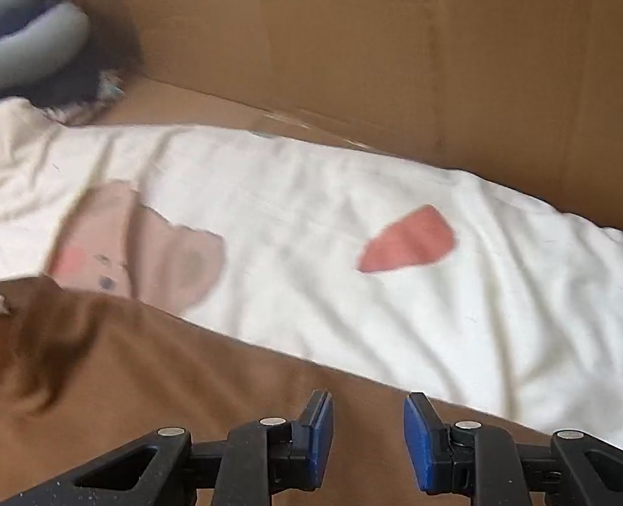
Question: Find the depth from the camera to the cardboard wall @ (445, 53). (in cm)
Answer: about 33.6 cm

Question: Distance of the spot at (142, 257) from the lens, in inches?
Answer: about 14.5 in

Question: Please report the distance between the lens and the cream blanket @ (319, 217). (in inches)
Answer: about 14.8 in

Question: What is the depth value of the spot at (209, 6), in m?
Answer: about 0.501 m

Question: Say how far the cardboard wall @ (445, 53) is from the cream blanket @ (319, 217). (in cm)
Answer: about 16.4 cm

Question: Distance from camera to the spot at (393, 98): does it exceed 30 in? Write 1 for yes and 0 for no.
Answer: 0

